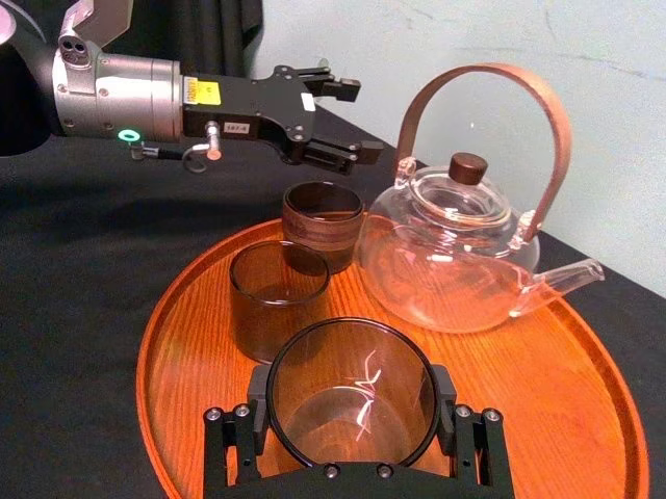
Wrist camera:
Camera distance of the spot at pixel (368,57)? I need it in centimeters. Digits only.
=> 66.0
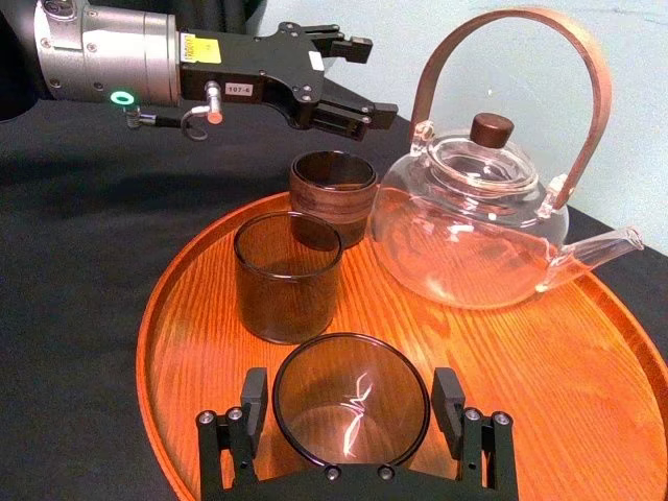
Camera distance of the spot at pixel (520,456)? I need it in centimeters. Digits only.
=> 21.9
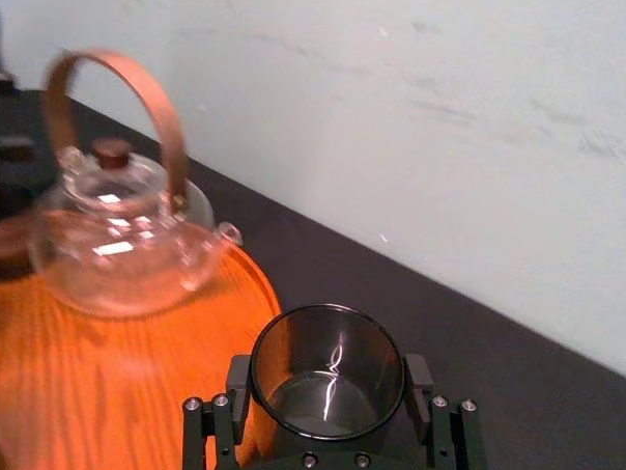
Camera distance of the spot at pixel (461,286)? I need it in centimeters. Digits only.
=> 41.3
